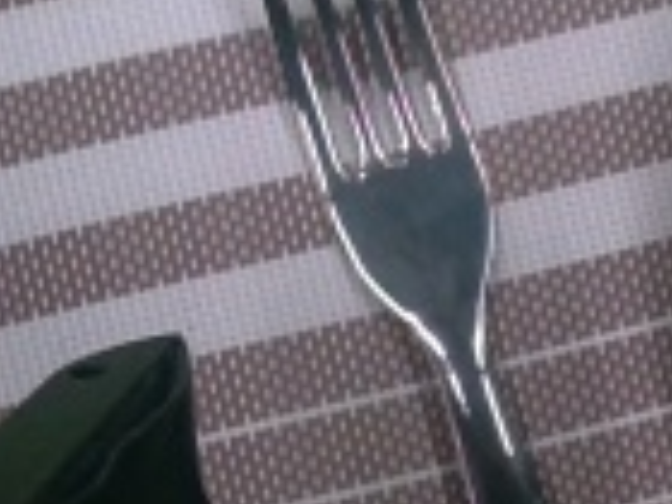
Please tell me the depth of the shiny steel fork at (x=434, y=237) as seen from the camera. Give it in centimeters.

15.5

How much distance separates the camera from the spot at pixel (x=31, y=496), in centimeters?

7.2

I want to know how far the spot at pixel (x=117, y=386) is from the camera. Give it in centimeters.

8.9

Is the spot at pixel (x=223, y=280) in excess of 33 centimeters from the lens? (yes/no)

No.

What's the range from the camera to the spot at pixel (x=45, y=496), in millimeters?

73

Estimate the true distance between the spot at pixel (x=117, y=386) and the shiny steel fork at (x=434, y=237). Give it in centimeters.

7.4

